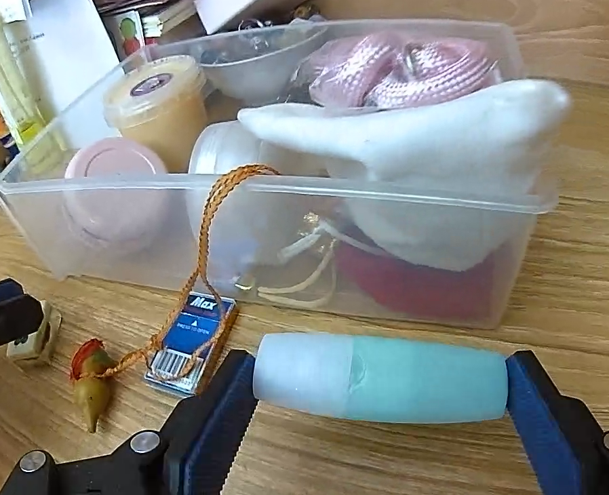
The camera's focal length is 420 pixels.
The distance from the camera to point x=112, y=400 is 170 mm.
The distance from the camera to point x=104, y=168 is 199 mm.
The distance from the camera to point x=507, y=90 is 87 mm.
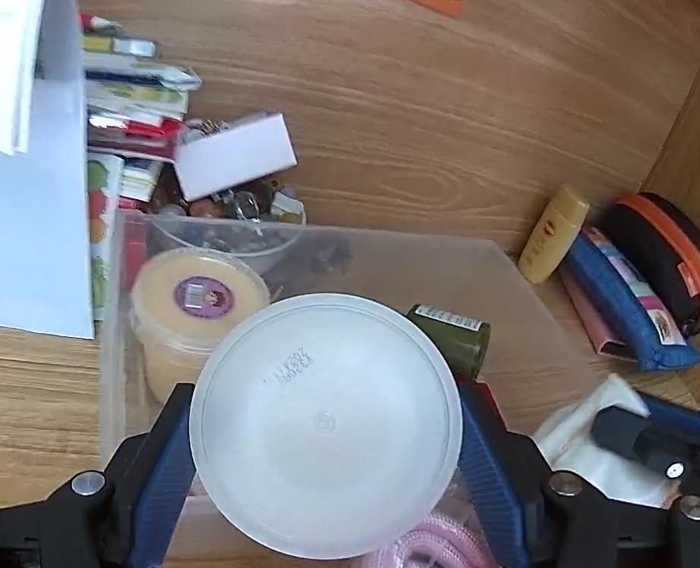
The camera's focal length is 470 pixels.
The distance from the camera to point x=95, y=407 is 216 mm.
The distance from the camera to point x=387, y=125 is 358 mm.
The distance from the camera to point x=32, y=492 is 166 mm.
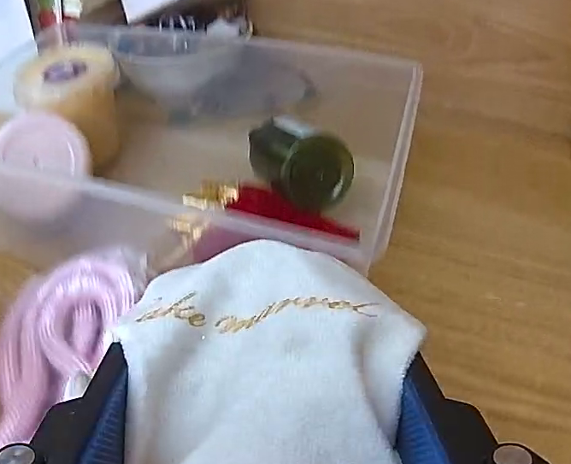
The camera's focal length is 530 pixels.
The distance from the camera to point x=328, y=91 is 313 mm.
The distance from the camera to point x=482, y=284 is 265 mm.
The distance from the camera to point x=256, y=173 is 304 mm.
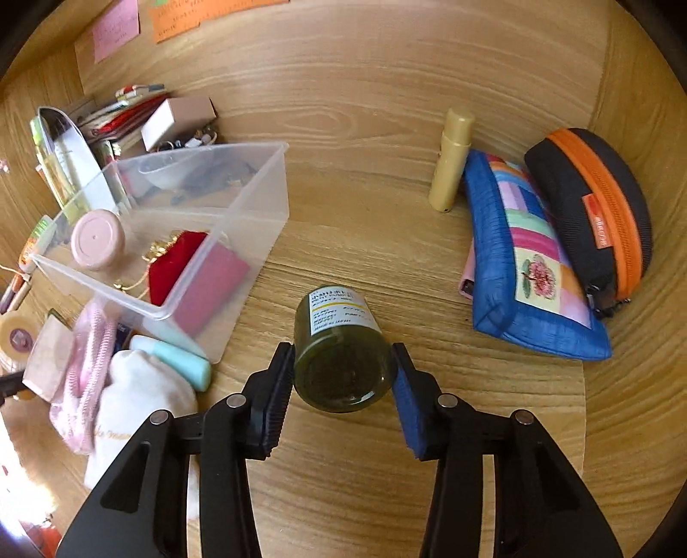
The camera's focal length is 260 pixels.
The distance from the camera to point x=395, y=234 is 234 mm.
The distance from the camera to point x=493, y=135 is 208 mm.
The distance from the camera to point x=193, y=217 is 253 mm.
